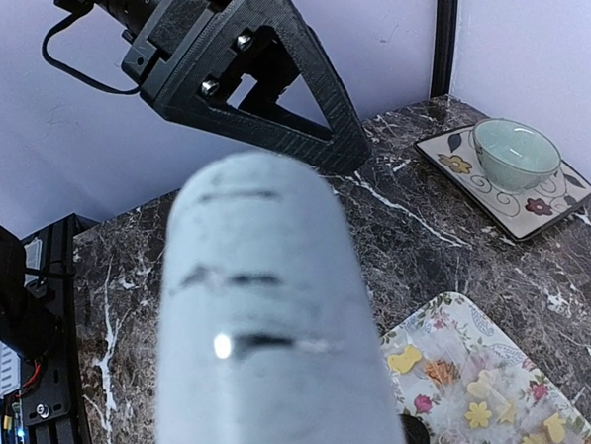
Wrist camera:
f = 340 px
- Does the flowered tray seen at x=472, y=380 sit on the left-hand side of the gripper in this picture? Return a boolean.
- False
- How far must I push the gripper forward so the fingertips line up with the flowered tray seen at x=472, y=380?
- Approximately 92 millimetres.
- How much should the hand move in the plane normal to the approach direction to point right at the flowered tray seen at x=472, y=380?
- Right: 153 millimetres, then down: 122 millimetres.
